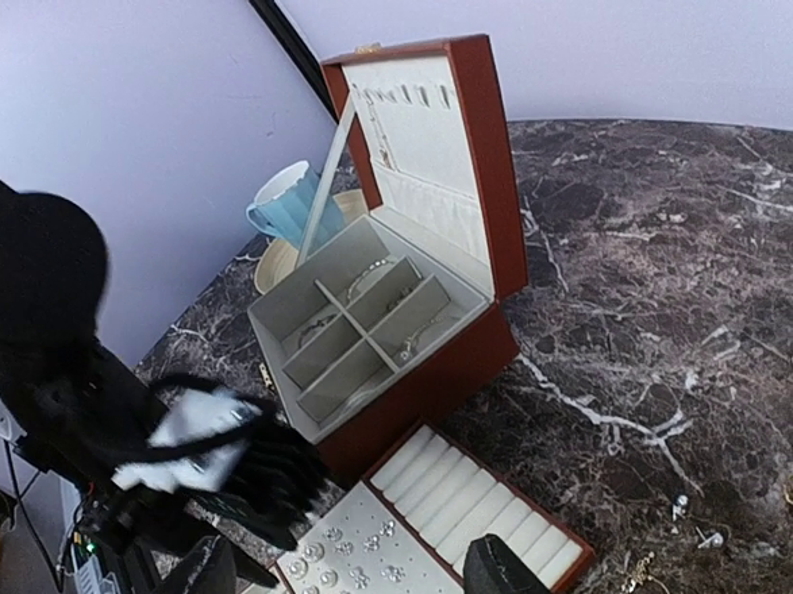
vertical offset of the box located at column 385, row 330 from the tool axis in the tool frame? down 0.086 metres
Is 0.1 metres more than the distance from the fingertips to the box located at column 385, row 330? no
